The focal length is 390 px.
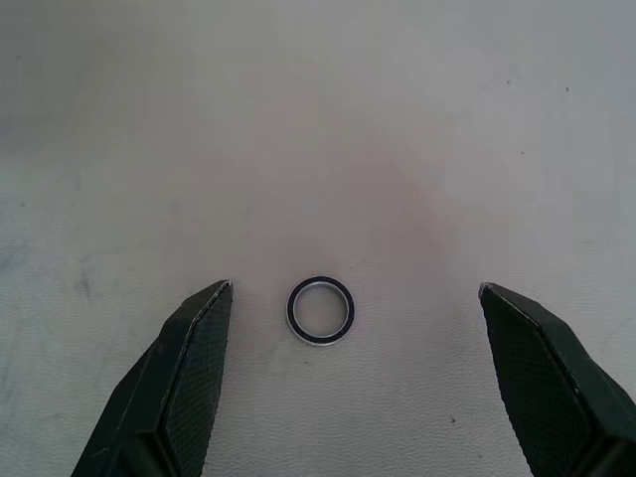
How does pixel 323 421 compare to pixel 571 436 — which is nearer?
pixel 571 436

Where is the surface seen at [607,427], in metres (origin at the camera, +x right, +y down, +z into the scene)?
(0.045, 0.029, 0.060)

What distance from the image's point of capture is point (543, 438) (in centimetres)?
7.3

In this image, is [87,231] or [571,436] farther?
[87,231]

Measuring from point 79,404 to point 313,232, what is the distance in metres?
0.076

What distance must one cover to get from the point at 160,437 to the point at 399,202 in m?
0.094

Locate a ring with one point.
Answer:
[320, 309]

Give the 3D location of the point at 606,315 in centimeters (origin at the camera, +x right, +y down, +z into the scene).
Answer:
(8.9, 2.3, 11.9)

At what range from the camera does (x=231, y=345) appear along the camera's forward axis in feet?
0.346

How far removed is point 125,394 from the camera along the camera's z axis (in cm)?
6.6

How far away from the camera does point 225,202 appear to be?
0.398ft

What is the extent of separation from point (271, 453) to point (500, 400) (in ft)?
0.200

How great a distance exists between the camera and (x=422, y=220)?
125 mm

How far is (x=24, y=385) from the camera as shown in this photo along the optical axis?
0.097m

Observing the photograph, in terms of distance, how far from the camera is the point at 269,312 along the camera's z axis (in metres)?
0.110

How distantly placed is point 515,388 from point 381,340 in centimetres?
3.6

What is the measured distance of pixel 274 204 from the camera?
0.402 ft
